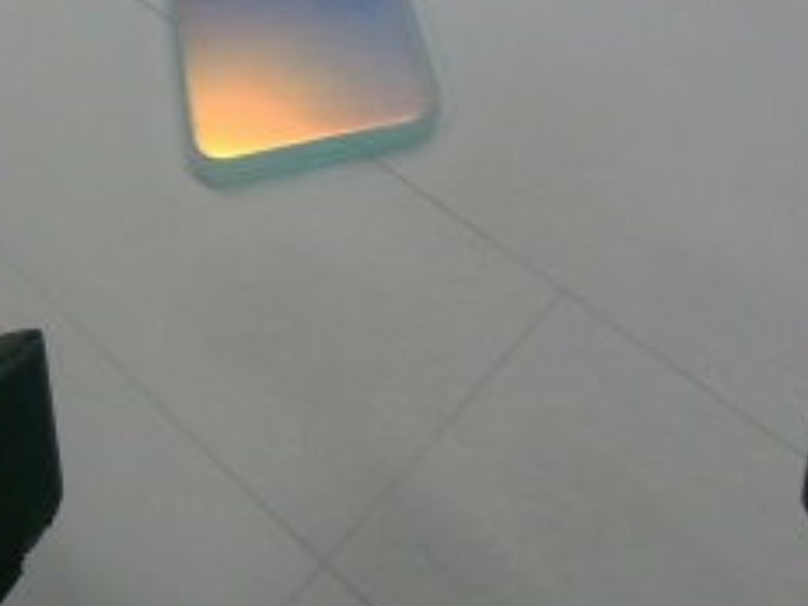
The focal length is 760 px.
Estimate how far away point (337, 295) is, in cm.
20.7
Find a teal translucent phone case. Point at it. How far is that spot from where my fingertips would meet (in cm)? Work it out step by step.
Where the fingertips would meet: pixel (419, 362), depth ~ 11.2 cm
Teal translucent phone case: pixel (313, 92), depth ~ 23.2 cm
Forward = object depth - fingertip depth = 23.2 - 11.2 = 12.0 cm
Right of the fingertips ~ -2.3 cm
Down from the fingertips ~ -7.5 cm
Distance = sqrt(forward**2 + right**2 + down**2) = sqrt(12.0**2 + (-2.3)**2 + (-7.5)**2) = 14.3 cm
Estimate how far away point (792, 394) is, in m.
0.185
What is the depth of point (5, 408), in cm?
7.8
